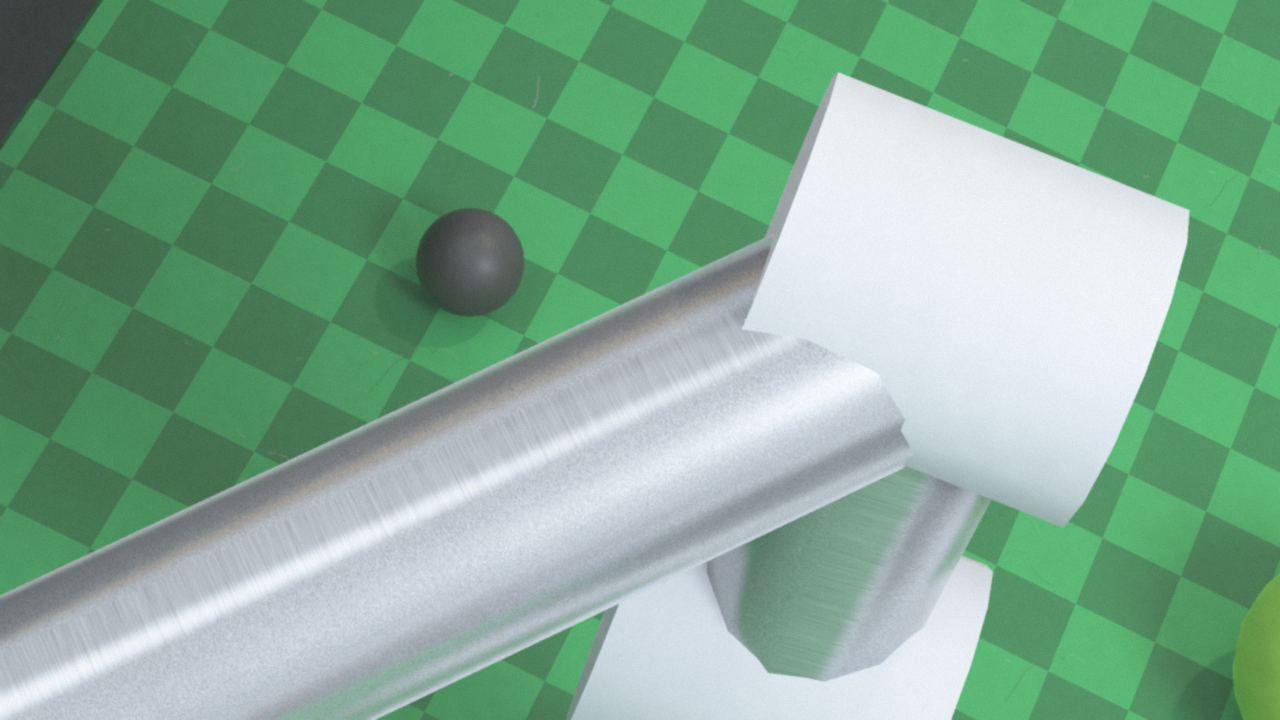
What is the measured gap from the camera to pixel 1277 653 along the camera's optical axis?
118.5 cm

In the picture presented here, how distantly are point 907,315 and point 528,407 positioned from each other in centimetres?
8.7

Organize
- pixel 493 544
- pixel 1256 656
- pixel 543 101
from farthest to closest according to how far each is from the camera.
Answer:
pixel 543 101
pixel 1256 656
pixel 493 544

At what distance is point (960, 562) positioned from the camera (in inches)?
38.85

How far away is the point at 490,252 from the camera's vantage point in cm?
122.5

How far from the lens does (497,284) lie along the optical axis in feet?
4.030

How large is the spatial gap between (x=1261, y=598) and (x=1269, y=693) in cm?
3.4

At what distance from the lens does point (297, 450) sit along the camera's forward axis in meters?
1.209

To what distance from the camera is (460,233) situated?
1.226 meters

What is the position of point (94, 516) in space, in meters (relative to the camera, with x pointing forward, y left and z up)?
(1.179, 0.165, -0.047)

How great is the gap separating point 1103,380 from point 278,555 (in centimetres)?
18.7

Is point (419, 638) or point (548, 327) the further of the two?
point (548, 327)

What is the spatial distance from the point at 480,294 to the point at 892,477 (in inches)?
13.59

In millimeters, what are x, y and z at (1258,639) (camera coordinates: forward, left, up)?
(1194, -190, -86)

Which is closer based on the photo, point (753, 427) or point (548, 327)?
point (753, 427)

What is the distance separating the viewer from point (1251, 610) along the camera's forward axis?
1208 mm

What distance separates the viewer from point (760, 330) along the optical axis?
2.855ft

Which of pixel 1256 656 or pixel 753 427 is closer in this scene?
pixel 753 427

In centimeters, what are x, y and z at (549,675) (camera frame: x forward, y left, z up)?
(118.6, 2.8, -9.6)

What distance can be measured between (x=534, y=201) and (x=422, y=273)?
65 mm

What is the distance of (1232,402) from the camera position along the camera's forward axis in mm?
1303

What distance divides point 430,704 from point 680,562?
0.304 meters

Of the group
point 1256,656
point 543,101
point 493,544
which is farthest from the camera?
point 543,101
